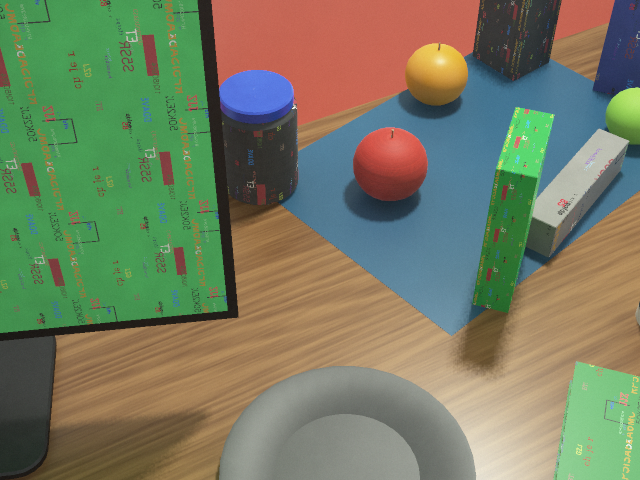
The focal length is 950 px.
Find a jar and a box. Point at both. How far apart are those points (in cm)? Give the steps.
Jar: at (259, 136), depth ≈ 99.3 cm
Box: at (575, 190), depth ≈ 102.1 cm
Difference in the image plane ≈ 34.3 cm
Depth difference = 102.1 - 99.3 = 2.8 cm
Total distance = √(difference in the image plane² + depth difference²) = √(34.3² + 2.8²) = 34.4 cm
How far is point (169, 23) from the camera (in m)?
0.620
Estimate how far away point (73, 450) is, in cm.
84.1
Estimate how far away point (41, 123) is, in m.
0.661
